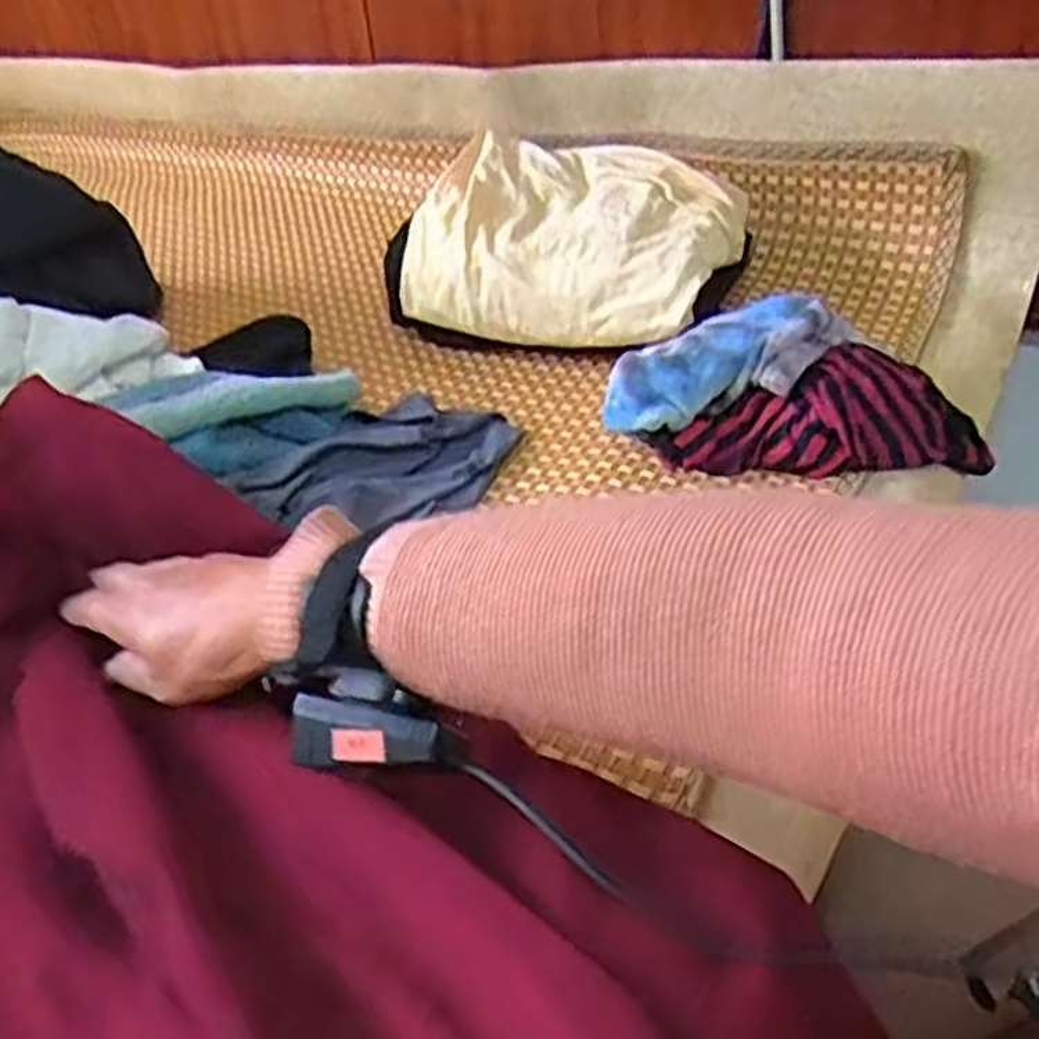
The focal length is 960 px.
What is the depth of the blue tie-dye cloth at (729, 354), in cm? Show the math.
Edges: (601, 414), (851, 327)
True span ≈ 17.4 cm
Span in the image = √((851 - 601)² + (414 - 327)²) = 265 px
Distance from the camera = focal length × true span / span in the image = 960 × 17.4 / 265 = 63.0 cm
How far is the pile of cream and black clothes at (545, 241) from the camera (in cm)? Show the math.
Edges: (402, 225), (742, 262)
True span ≈ 28.0 cm
Span in the image = √((742 - 402)² + (262 - 225)²) = 342 px
Distance from the camera = focal length × true span / span in the image = 960 × 28.0 / 342 = 78.6 cm
